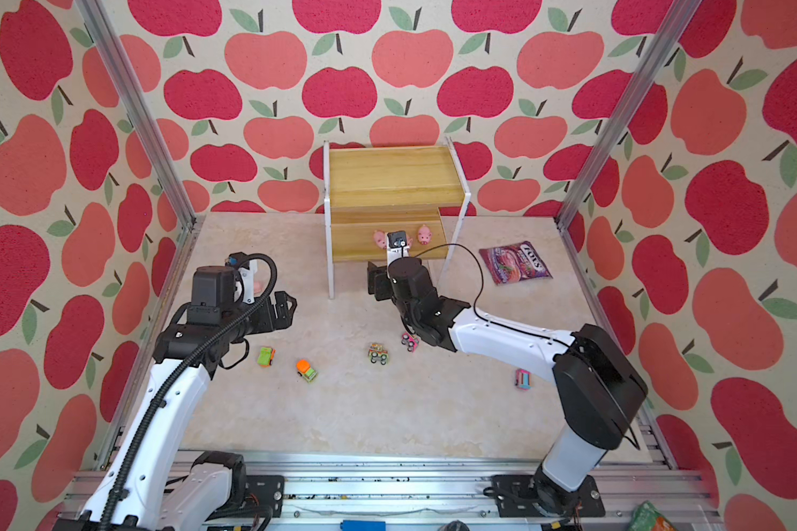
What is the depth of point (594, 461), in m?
0.552
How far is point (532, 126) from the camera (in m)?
1.034
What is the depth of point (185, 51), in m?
0.892
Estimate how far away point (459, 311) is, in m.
0.647
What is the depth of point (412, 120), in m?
1.031
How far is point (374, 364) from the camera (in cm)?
93.3
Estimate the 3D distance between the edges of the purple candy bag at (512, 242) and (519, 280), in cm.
11.9
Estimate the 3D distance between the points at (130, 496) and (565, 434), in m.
0.558
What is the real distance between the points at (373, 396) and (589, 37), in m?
0.932
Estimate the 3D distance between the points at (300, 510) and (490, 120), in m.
1.000
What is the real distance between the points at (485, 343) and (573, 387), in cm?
14.0
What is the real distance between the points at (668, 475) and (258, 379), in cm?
88.7
